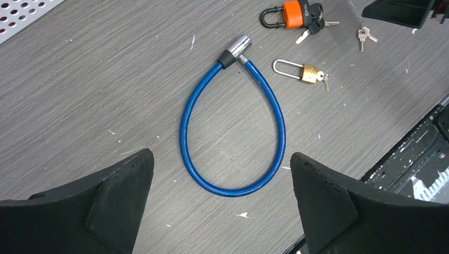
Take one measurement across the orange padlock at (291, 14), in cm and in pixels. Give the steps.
True size: about 8.3 cm
Edges: (260, 19), (309, 12)
Apparent size = sqrt((309 - 260)^2 + (19 - 12)^2) = 49 px
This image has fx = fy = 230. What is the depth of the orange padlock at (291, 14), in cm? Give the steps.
Depth = focal length * true size / apparent size = 230 * 8.3 / 49 = 39.0 cm
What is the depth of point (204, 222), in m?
0.365
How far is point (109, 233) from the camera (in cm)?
9.1
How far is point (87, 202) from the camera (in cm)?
7.7
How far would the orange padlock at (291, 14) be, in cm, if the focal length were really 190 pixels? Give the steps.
Depth = focal length * true size / apparent size = 190 * 8.3 / 49 = 32.2 cm
